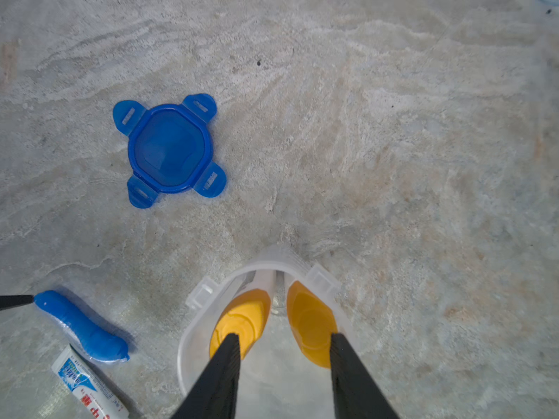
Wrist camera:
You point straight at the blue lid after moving 0.12 m left and 0.02 m up.
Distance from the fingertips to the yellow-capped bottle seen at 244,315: 0.04 m.
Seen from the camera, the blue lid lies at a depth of 0.24 m.
